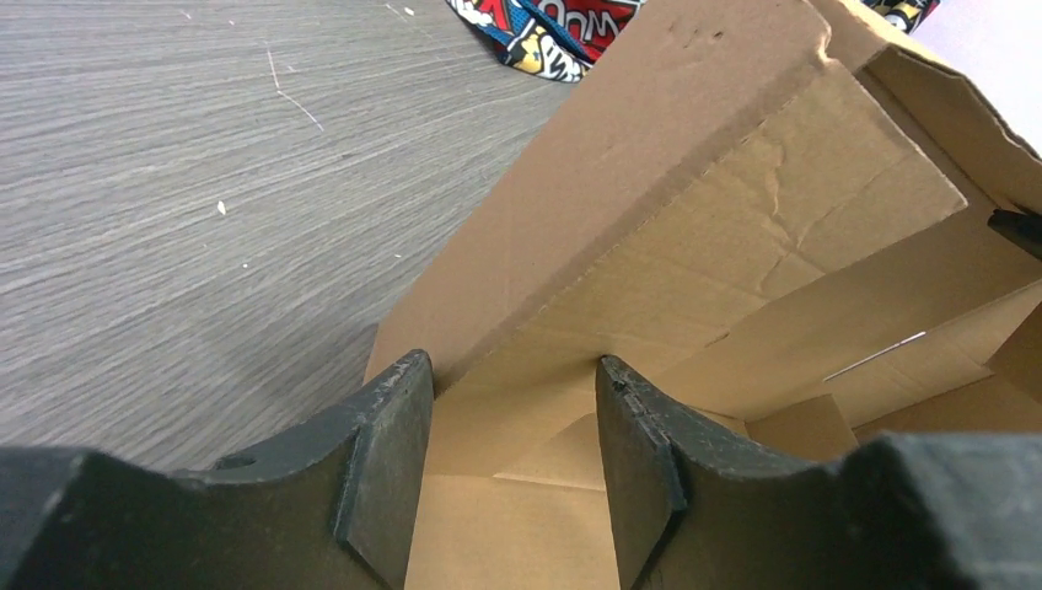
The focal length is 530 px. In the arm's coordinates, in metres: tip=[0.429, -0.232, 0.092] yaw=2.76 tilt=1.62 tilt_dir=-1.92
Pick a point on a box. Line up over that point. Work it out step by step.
Box: pixel (729, 232)
Where the gripper would land: (511, 362)
Gap right in the picture ≈ 0.008 m
Gap up in the picture ≈ -0.007 m (measured in the arm's xy plane; from this camera angle, the point appears above the landing spot)
Picture right, in the arm's axes = (cos(yaw), sin(yaw)) = (cos(2.76), sin(2.76)) = (-0.928, 0.372)
Picture up, in the arm's axes = (-sin(yaw), cos(yaw)) = (-0.372, -0.928)
Move = gap right × picture right + gap up × picture up = 0.008 × (-0.928, 0.372) + (-0.007) × (-0.372, -0.928) = (-0.005, 0.009) m
Target = tip + move = (0.429, -0.232) + (-0.005, 0.009) = (0.424, -0.223) m
Distance to move = √((-0.005)² + 0.009²) = 0.010 m
Lined up already (within 0.02 m)? 0.010 < 0.02, so yes
